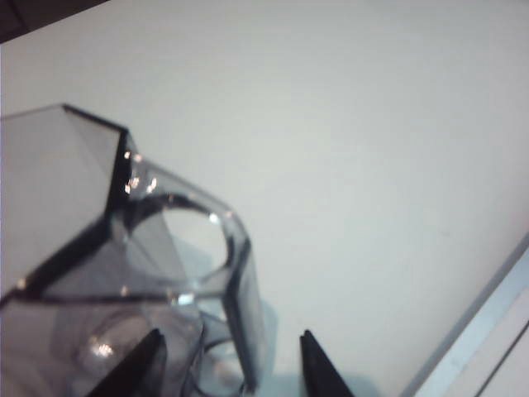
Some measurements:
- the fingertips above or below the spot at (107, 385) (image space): above
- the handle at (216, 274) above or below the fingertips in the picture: above
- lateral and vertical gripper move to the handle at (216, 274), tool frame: 1.9 cm to the left and 5.1 cm down
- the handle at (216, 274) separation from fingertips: 9.6 cm
